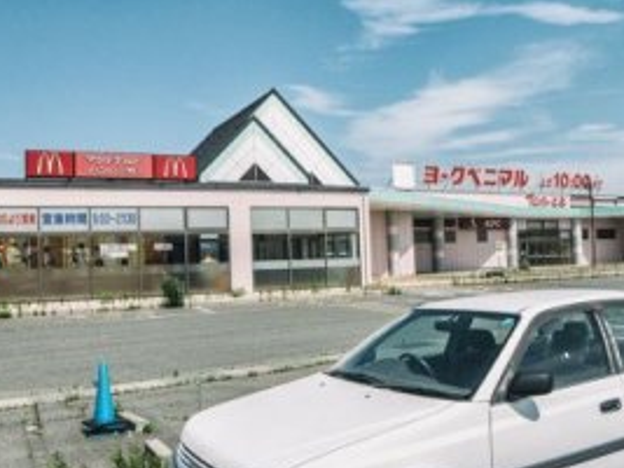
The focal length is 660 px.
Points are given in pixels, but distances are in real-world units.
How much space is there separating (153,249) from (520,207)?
846 inches

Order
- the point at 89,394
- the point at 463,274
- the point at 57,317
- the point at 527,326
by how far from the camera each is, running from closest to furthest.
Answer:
the point at 527,326
the point at 89,394
the point at 57,317
the point at 463,274

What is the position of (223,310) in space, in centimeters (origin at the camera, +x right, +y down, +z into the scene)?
(-300, 268, 2342)

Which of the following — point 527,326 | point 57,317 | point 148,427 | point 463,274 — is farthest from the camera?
point 463,274

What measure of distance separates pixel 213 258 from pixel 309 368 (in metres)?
18.6

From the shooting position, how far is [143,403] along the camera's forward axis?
8.97 metres

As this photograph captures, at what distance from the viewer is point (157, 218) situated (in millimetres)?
28023

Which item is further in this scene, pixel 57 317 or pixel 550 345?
pixel 57 317

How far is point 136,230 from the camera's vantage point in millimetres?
27689

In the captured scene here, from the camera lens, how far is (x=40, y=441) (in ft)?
24.1

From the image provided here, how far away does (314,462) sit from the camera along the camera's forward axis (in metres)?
3.32

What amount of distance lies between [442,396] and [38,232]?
83.1 ft

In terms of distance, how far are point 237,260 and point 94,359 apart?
52.2ft

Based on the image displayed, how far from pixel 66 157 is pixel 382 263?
17.0 metres

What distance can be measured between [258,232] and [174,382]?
63.9 feet

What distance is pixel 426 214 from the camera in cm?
3836

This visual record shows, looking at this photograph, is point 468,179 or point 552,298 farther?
point 468,179

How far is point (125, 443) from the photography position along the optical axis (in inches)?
276

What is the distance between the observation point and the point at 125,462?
586 centimetres

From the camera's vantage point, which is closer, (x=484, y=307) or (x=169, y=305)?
(x=484, y=307)

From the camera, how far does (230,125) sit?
39.2m

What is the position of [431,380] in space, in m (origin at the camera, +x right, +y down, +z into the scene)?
(0.78, 0.94, 4.19)

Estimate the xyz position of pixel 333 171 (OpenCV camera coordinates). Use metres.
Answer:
(1.38, -3.62, 39.68)
